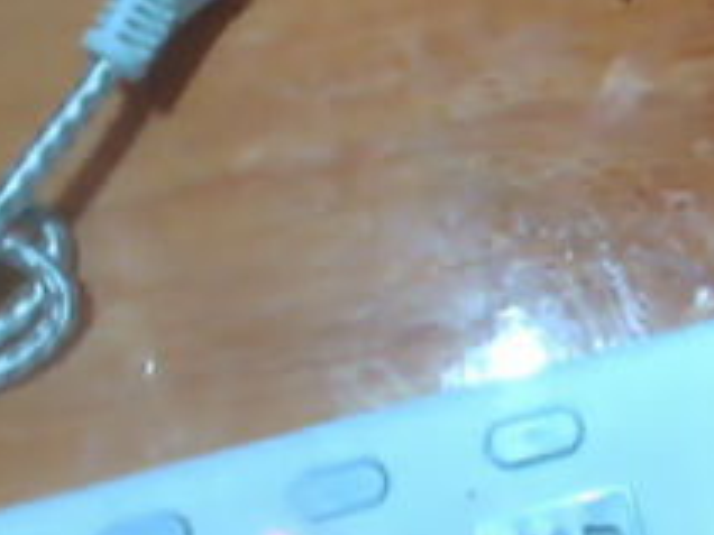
measured depth of the spot at (338, 452): 320 mm
more remote of the spot at (298, 200) and the spot at (385, 466): the spot at (298, 200)
the spot at (65, 307) camera distance: 358 mm
the spot at (48, 169) depth estimate: 377 mm
